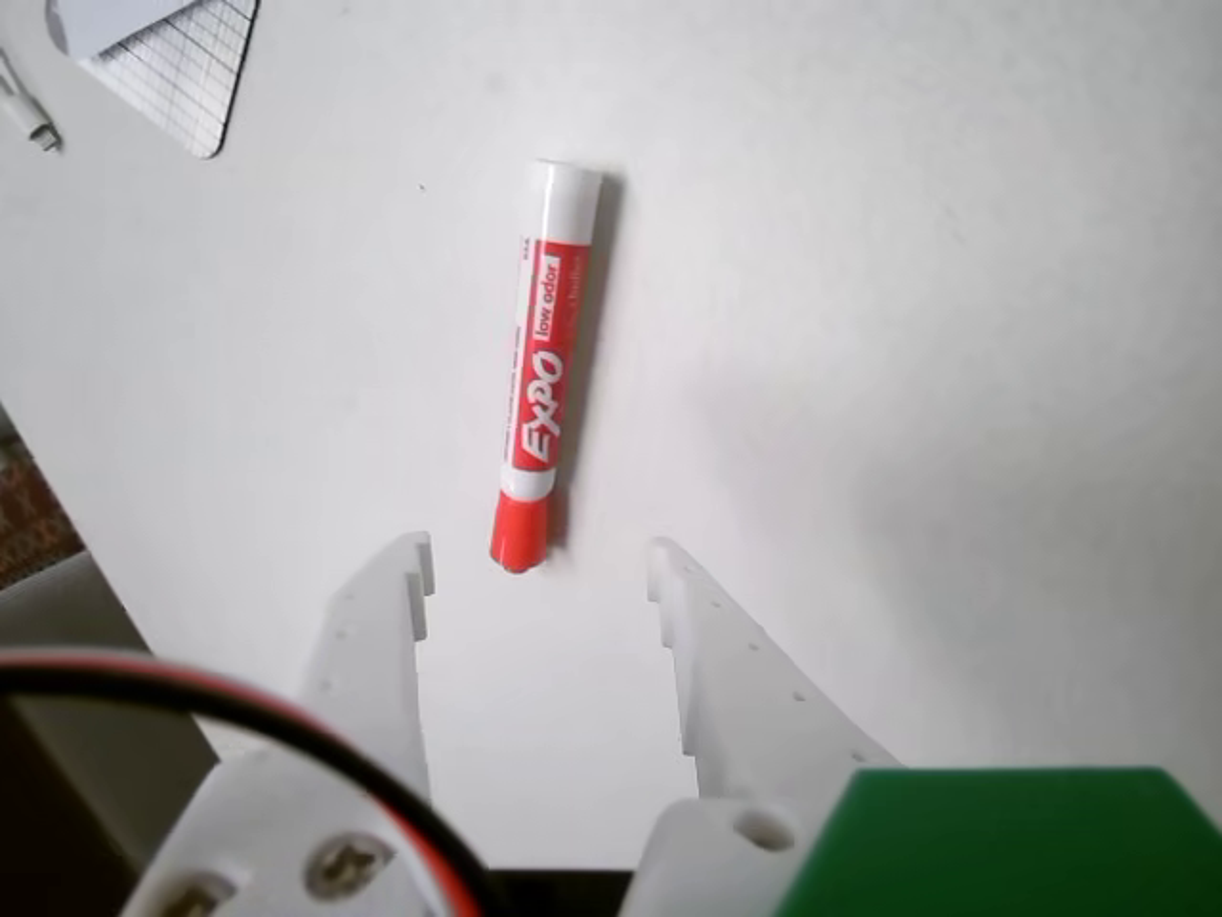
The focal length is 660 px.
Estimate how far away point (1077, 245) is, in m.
0.145
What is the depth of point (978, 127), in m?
0.144
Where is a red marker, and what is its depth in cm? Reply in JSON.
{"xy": [558, 237], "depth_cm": 17.0}
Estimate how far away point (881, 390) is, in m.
0.170
